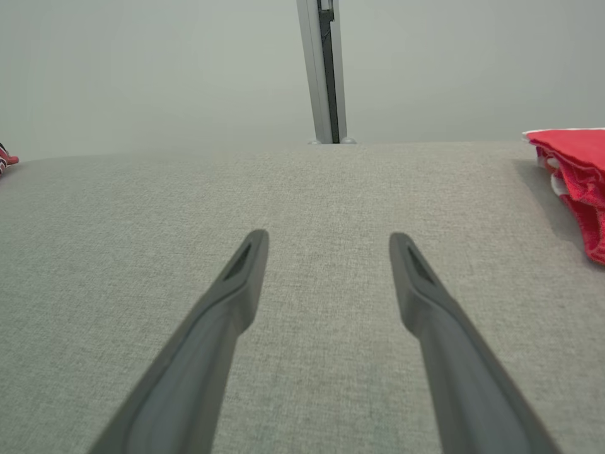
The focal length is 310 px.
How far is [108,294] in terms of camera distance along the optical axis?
0.221m

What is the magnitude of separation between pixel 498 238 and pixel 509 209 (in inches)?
1.59

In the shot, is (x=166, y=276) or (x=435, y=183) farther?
(x=435, y=183)

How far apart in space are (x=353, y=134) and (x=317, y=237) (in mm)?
497

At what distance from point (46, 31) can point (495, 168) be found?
0.907m

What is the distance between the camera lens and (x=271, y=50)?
597mm

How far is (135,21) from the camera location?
620mm

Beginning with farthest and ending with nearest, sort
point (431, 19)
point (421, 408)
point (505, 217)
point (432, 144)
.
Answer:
point (431, 19) → point (432, 144) → point (505, 217) → point (421, 408)

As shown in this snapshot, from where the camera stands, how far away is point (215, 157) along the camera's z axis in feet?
1.303

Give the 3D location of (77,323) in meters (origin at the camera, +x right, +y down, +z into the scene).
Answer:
(-0.143, 0.061, 0.206)

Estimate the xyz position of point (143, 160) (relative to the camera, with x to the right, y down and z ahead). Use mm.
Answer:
(-214, -90, 434)

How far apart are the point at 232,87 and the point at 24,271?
1.718 ft

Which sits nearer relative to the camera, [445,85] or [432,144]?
[432,144]

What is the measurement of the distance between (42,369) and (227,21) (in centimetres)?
61.3

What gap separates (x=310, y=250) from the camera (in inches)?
8.66

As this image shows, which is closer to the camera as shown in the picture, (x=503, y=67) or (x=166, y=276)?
(x=166, y=276)

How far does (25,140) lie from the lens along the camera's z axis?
88.5 cm

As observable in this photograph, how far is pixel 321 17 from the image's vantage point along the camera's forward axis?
0.555 metres

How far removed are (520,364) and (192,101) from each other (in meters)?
0.742

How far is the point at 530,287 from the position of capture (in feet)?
0.546

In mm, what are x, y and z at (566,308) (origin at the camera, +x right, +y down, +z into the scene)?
(144, 44, 153)

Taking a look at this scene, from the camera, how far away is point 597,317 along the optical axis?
14.6cm

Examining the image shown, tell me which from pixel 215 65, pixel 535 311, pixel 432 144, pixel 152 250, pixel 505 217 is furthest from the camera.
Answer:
pixel 215 65
